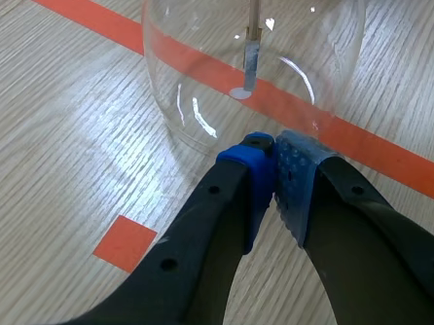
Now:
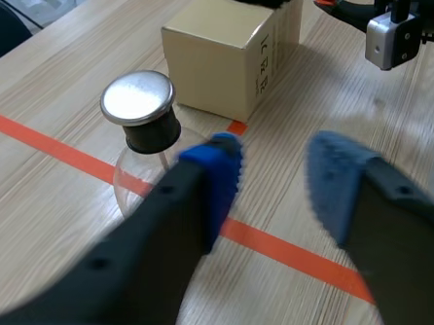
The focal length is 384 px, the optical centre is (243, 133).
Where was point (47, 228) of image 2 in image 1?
[2, 104]
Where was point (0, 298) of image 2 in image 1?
out of view
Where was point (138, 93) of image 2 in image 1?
out of view
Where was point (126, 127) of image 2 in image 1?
out of view
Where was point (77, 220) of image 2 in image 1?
[58, 95]
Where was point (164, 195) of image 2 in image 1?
on the gripper
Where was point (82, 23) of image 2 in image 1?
out of view
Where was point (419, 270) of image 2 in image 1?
on the gripper
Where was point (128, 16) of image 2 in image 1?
out of view
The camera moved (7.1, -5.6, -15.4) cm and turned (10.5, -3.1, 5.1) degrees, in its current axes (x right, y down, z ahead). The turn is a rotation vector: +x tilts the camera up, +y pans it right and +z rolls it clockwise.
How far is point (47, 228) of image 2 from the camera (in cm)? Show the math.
In image 1: (2, 104)
Lens distortion: small
With the camera's turn undone = (2, 104) rotated by (-10.5, 3.1, -5.1) degrees = (30, 195)
Disparity in y = 195 - 228 = -33 px
Pixels from centre = 195 - 133 = 62 px
Depth = (focal length · move down - pixels from centre · move ahead) / disparity = (384 · (-5.6) - 62 · (-15.4)) / (-33) = (-2150.4 - (-954.8)) / (-33) = -1195.6 / (-33) = 36.2 cm
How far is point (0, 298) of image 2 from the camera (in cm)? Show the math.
In image 1: out of view, so can't triangulate
Estimated depth ≈ 31.3 cm
